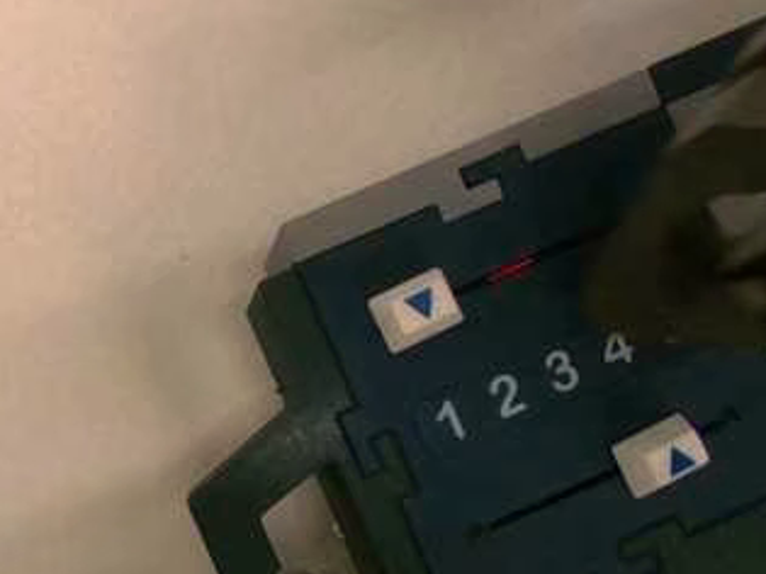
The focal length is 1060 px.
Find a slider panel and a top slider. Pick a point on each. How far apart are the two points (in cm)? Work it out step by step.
Slider panel: at (545, 443), depth: about 25.8 cm
Top slider: at (417, 310), depth: about 25.5 cm
Gap across the image: about 4.6 cm
Depth gap = 25.8 - 25.5 = 0.3 cm
Straight-line distance = sqrt(gap across the image^2 + depth gap^2) = sqrt(4.6^2 + 0.3^2) = 4.6 cm
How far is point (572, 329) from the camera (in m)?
0.258
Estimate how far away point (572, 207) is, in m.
0.258
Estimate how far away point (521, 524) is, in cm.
25.8
